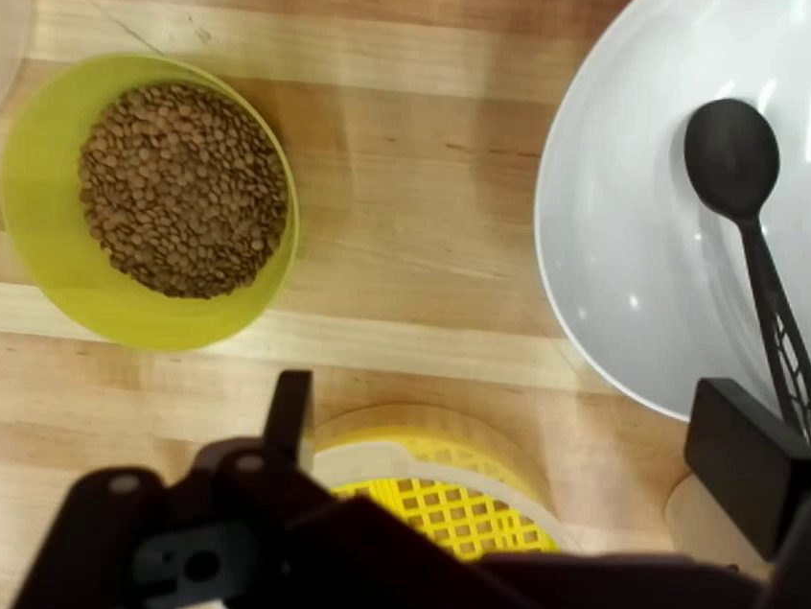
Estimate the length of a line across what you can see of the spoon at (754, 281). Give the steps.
Actual size ≈ 11.5 cm
Opposite edges: (721, 101), (774, 390)
Apparent size = √((774 − 721)² + (390 − 101)²) = 294 px
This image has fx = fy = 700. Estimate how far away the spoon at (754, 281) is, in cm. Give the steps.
Depth = focal length × actual size / apparent size = 700 × 11.5 / 294 = 27.4 cm
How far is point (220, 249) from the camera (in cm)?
31.3
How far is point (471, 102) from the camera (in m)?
0.29
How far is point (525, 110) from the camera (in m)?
0.29
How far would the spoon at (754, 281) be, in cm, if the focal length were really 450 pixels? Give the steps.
Depth = focal length × actual size / apparent size = 450 × 11.5 / 294 = 17.6 cm
